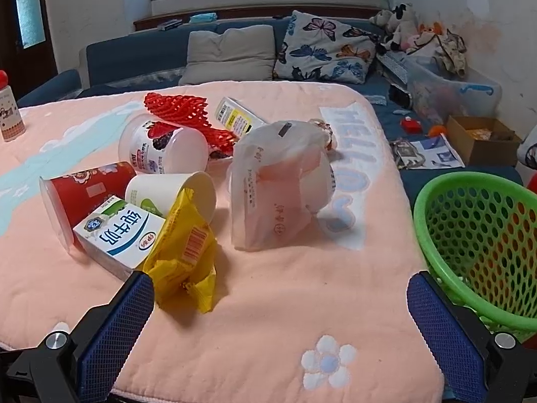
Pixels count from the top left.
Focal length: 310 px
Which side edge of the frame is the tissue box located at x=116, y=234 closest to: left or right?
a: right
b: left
b
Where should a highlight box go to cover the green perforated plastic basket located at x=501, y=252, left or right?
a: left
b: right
b
